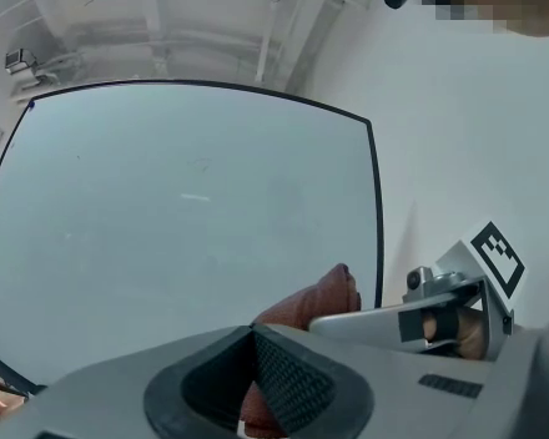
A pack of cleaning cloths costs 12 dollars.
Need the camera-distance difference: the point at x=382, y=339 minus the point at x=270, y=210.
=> Estimated -11.9 inches.
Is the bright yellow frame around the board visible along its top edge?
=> The frame is black, not yellow.
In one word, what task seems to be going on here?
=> Wiping
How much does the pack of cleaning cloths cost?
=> The pack of cleaning cloths costs 12 dollars.
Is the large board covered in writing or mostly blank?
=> The board is mostly blank.
